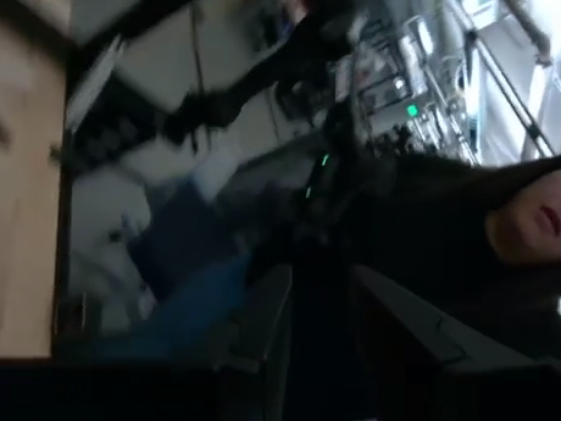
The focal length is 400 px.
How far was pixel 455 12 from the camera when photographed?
12.645 ft

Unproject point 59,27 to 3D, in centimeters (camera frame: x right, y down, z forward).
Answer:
(-38.2, -31.6, 68.9)

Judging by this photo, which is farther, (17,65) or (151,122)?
(151,122)

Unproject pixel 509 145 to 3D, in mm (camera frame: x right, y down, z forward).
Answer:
(2226, -629, 3779)

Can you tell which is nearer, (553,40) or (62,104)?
(62,104)

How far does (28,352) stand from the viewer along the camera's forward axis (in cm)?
43.7

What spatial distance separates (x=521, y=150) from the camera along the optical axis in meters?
3.705

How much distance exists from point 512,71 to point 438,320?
4.316 m

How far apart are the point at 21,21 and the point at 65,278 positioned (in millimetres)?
414

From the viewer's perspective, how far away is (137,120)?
2.625 ft

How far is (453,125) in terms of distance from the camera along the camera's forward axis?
13.209 ft

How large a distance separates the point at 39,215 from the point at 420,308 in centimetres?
55.8

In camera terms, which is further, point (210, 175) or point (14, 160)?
point (210, 175)

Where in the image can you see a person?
(556, 225)

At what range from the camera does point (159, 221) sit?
1269 millimetres

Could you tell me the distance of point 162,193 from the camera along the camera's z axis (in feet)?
4.699

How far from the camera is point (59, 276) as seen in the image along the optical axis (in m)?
0.507

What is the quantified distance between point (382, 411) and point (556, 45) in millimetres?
4104
